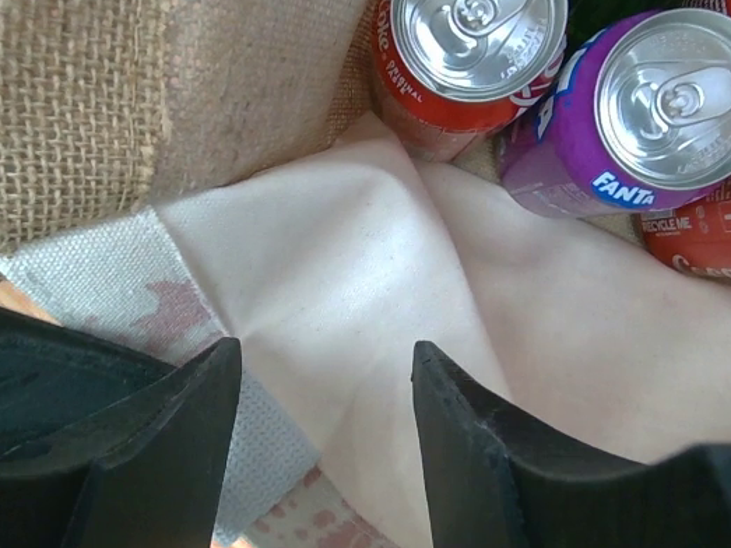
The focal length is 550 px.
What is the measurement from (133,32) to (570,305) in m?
0.209

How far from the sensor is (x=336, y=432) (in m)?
0.164

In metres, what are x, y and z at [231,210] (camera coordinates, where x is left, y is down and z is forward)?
(0.034, -0.016, 0.139)

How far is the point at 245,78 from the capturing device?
126 millimetres

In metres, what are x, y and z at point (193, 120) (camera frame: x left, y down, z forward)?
(0.037, -0.033, 0.115)

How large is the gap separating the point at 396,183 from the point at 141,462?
0.378 feet

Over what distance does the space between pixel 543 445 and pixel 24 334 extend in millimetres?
101

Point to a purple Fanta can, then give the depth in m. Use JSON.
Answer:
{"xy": [646, 111], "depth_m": 0.167}

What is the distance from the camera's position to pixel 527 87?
0.175 metres

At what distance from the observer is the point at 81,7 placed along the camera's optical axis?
93 millimetres

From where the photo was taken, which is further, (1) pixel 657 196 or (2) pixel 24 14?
(1) pixel 657 196

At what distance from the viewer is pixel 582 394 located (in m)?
0.229

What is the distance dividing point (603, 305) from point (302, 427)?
6.20 inches

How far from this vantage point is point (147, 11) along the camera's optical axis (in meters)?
0.101

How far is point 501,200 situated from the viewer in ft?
0.903

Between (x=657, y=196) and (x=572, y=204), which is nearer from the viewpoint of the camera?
(x=657, y=196)

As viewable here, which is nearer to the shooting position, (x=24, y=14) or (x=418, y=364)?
(x=24, y=14)

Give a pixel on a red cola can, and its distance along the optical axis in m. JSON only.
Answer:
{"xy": [471, 28], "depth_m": 0.168}

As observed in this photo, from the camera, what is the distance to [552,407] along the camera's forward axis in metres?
0.227
